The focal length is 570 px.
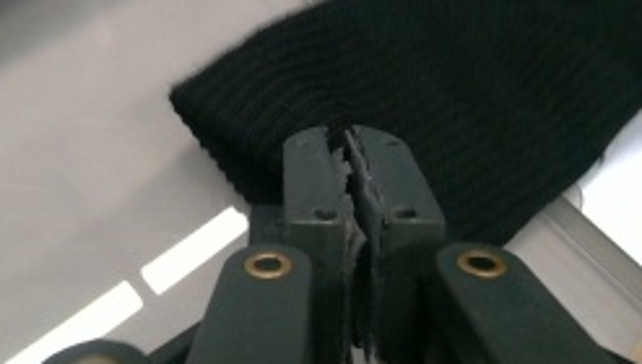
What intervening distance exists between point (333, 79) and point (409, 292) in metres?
0.061

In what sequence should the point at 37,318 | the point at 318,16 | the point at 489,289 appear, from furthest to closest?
the point at 318,16, the point at 37,318, the point at 489,289

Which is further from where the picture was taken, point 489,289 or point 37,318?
point 37,318

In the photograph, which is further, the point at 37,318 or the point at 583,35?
the point at 583,35

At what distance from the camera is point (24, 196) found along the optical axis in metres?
0.123

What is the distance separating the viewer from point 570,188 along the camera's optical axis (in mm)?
144

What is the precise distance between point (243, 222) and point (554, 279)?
74 mm

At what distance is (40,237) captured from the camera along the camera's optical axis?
120 millimetres

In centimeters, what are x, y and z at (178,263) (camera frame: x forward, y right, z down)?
(12.4, -3.2, 1.8)

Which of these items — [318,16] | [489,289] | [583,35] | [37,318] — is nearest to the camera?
[489,289]

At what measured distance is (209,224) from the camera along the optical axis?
12.8 centimetres

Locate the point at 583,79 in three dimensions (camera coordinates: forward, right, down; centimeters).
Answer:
(14.8, 6.7, -2.7)

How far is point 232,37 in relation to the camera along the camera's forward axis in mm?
150

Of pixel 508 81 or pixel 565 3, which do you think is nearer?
pixel 508 81

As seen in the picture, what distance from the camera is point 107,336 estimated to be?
11.5cm

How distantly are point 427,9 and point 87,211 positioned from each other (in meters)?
0.104

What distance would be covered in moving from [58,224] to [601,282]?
4.98 inches

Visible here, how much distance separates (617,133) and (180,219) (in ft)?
0.368

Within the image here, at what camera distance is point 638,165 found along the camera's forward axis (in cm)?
15.7

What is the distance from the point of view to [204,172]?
133 mm

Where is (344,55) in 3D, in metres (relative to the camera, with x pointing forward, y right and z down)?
(0.131, 0.005, -0.030)

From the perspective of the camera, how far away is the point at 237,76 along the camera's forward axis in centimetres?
11.4

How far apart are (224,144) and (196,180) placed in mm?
23
